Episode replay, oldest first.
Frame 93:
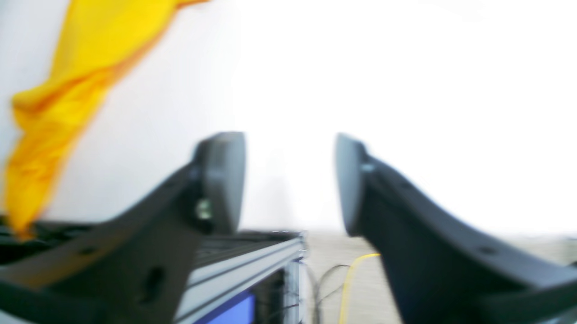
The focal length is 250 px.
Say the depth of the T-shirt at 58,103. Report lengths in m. 0.25
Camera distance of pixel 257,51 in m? 0.23
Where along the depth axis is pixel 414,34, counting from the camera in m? 0.20
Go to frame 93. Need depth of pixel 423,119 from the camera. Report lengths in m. 0.19
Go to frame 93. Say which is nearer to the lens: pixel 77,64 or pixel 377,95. pixel 377,95
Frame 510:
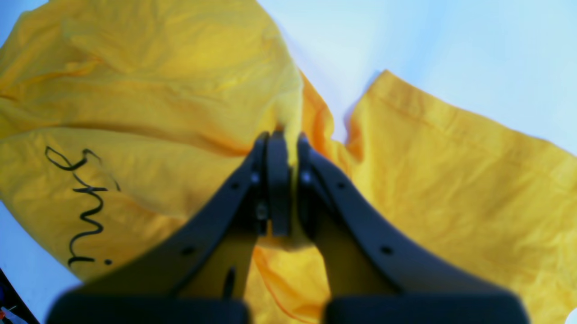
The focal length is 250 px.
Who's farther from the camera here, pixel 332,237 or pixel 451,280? pixel 332,237
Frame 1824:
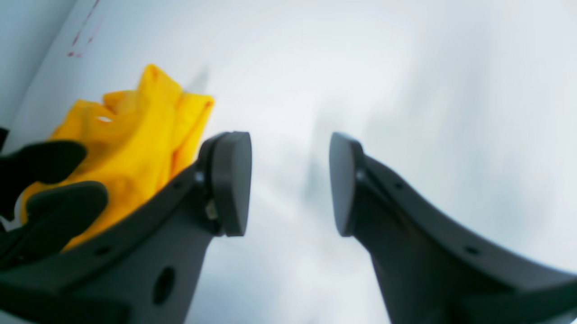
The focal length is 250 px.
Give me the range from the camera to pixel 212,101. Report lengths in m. 0.28
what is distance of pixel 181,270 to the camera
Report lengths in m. 0.07
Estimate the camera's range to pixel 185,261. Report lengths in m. 0.08
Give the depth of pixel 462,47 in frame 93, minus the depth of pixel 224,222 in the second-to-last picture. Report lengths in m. 0.12
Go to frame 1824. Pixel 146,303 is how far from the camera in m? 0.06
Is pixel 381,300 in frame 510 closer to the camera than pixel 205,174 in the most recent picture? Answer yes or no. yes
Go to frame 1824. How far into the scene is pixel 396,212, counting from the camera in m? 0.07
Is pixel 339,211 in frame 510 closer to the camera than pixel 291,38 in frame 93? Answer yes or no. yes
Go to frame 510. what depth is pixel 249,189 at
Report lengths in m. 0.08
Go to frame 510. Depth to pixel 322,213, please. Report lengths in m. 0.08
